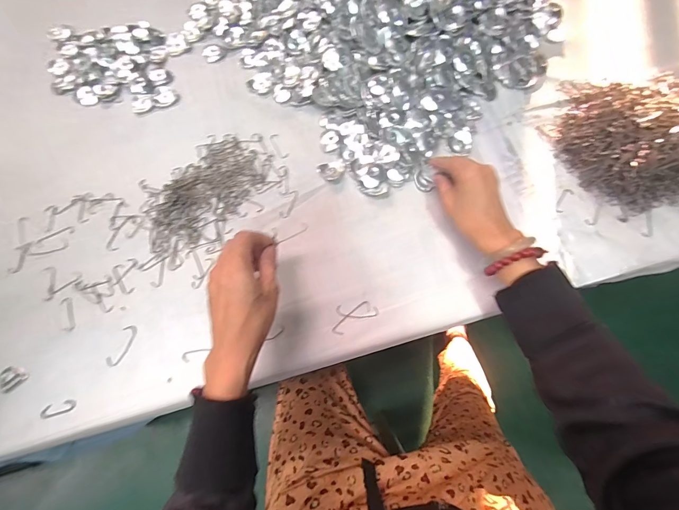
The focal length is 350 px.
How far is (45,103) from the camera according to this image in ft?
1.730

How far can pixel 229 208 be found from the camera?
18.78 inches

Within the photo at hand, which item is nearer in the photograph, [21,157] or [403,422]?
[21,157]

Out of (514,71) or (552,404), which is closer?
(552,404)

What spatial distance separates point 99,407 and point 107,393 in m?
0.017

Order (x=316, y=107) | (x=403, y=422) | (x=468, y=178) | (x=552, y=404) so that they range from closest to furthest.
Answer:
(x=552, y=404) < (x=468, y=178) < (x=316, y=107) < (x=403, y=422)

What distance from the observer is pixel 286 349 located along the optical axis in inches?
16.47

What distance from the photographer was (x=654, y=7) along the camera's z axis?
59.2cm

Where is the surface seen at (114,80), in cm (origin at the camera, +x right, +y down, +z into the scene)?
(-34.0, -26.4, 53.4)

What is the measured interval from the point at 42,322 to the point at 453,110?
24.07 inches

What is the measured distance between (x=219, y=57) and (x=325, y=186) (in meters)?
0.288

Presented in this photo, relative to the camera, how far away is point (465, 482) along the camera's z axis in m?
0.435

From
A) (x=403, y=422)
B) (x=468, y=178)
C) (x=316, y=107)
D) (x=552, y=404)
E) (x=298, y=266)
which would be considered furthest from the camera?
(x=403, y=422)

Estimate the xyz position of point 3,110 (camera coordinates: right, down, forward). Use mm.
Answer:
(-499, -215, 523)

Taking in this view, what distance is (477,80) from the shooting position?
52.6 cm

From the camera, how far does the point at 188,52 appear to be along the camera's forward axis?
1.838ft

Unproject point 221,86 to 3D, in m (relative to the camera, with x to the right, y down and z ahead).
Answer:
(-0.182, -0.258, 0.540)

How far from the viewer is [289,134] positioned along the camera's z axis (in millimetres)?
513

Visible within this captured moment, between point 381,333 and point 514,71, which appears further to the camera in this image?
point 514,71

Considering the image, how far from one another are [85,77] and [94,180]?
0.181 m

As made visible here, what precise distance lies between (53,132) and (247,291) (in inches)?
17.29

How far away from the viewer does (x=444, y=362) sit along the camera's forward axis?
1.003 metres

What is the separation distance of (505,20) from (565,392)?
528 mm
